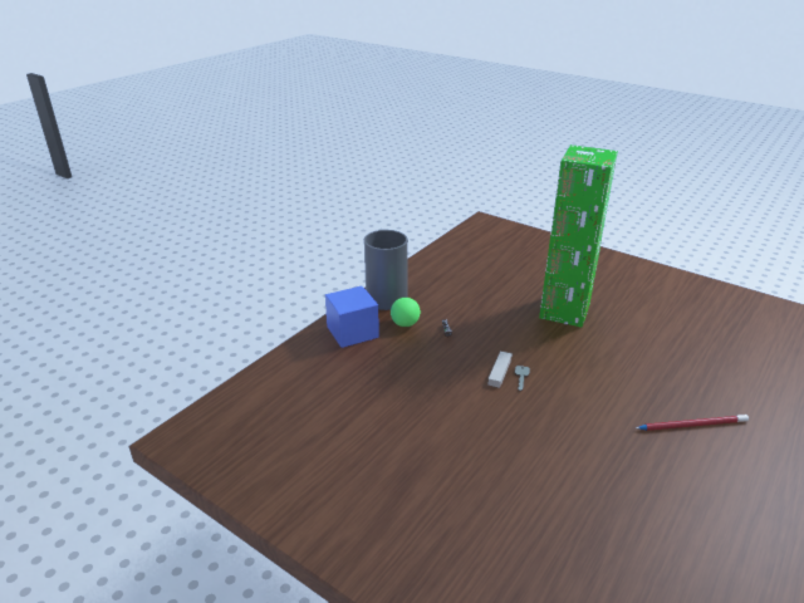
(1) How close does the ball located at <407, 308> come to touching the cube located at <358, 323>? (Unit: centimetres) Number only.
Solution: 3
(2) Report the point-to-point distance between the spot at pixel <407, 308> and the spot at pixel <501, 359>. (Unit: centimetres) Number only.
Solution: 16
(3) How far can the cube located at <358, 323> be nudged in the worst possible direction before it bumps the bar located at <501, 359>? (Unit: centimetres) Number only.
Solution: 17
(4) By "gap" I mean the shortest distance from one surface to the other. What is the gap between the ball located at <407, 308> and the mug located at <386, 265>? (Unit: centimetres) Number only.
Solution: 2
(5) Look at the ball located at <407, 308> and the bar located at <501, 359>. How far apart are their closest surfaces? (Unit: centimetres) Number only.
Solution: 13
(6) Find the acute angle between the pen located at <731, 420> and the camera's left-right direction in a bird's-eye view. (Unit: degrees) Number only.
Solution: 7
